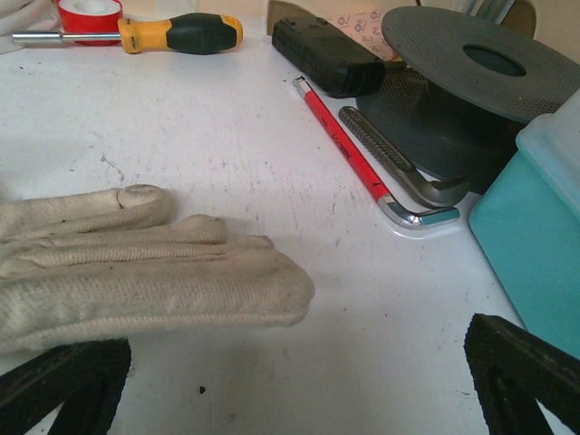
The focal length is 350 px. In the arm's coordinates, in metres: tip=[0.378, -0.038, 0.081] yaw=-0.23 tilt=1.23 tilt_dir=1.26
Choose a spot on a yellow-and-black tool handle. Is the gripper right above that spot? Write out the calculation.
Yellow-and-black tool handle: at (194, 33)
Where the gripper would land: (253, 410)
Gap right in the image: about -0.080 m
Gap up in the image: about 0.286 m
Image right, in the arm's axes = (cos(yaw), sin(yaw)) = (cos(-0.23), sin(-0.23)) = (0.974, -0.228)
Image up, in the arm's axes = (-sin(yaw), cos(yaw)) = (0.228, 0.974)
Move = gap right * image right + gap up * image up = -0.080 * (0.974, -0.228) + 0.286 * (0.228, 0.974) = (-0.013, 0.297) m
Goal = tip + move = (0.378, -0.038) + (-0.013, 0.297) = (0.365, 0.259) m
Length of the move = sqrt((-0.013)^2 + 0.297^2) = 0.297 m
Lined up (within 0.02 m)? 0.297 >= 0.02, so no
